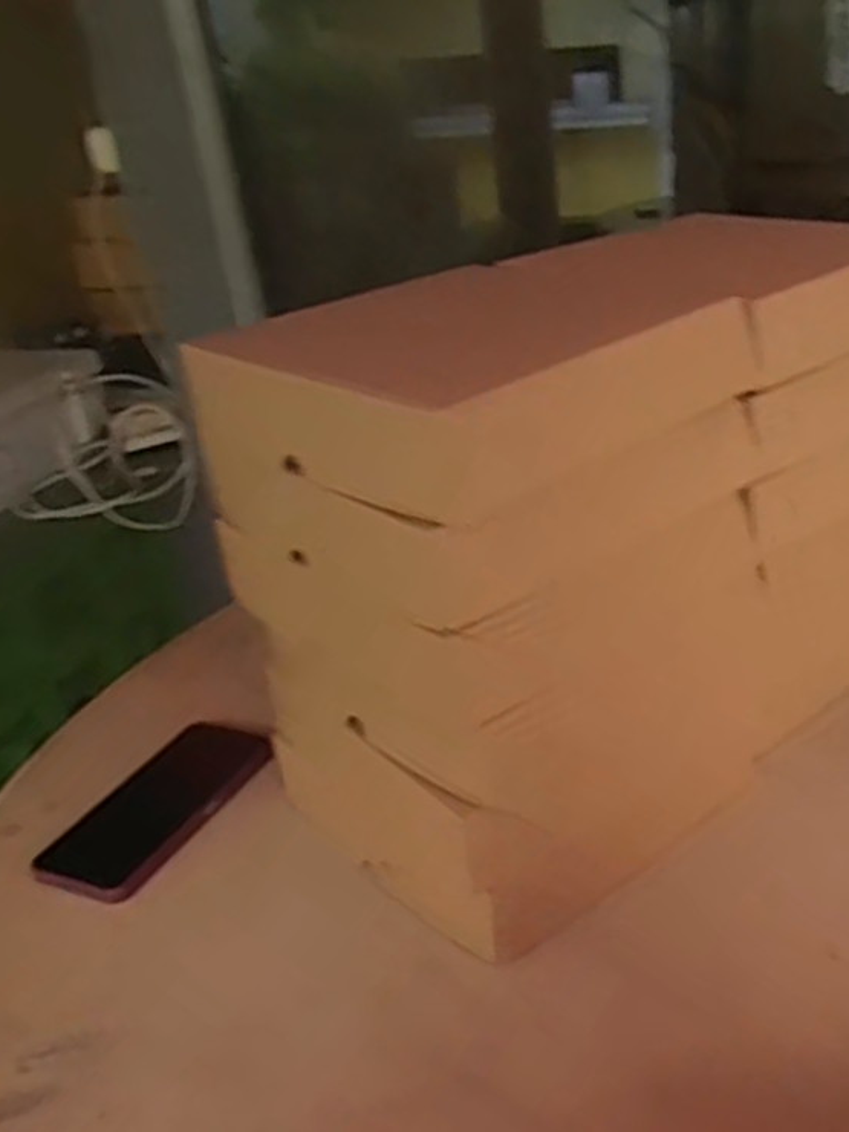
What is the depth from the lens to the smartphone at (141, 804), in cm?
70.4
